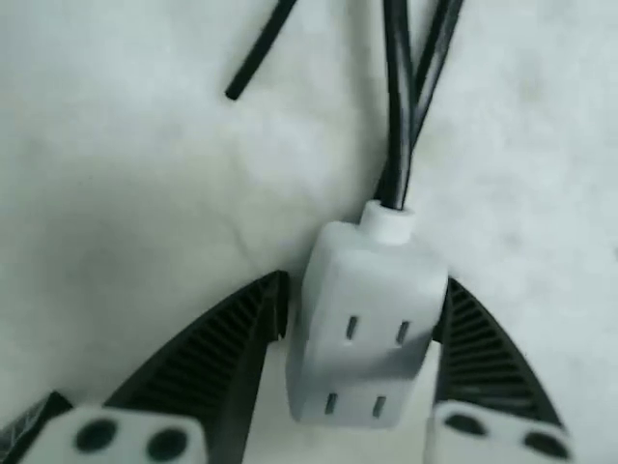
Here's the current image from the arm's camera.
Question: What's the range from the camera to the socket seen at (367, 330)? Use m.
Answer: 0.113

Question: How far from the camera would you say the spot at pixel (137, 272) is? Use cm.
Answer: 13.4

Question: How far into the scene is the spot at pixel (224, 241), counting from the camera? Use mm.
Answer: 130

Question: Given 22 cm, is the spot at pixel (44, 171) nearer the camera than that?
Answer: yes

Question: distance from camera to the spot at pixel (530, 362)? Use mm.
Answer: 156

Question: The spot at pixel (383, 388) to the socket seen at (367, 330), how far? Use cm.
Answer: 2.1

